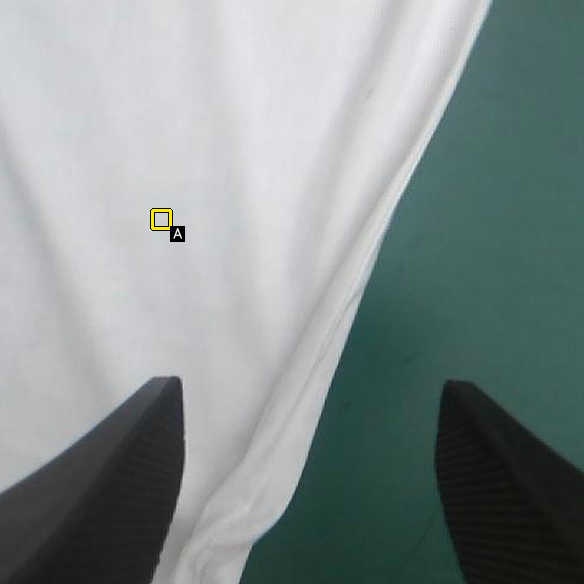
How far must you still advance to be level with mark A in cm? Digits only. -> 13.2
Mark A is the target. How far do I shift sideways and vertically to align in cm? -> left: 6.0; up: 0.4
